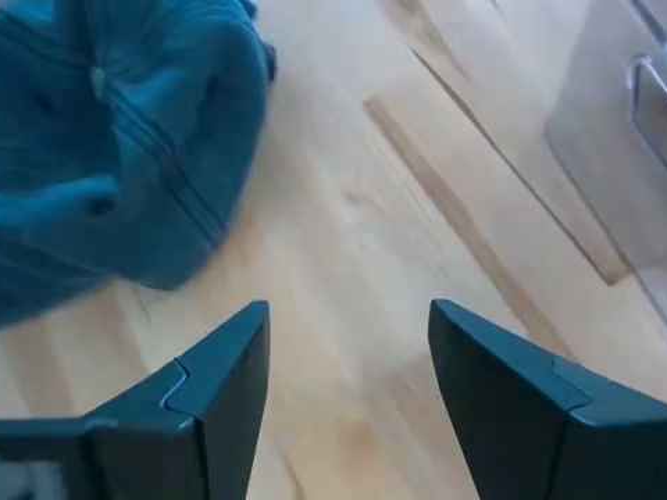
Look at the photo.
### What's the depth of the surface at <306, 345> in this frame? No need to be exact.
23 cm

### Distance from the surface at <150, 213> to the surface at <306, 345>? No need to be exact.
10 cm

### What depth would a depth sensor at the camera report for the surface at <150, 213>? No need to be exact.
20 cm

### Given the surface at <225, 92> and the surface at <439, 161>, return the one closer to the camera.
the surface at <225, 92>

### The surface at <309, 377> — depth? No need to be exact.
23 cm

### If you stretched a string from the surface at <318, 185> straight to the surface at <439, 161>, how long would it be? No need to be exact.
7 cm

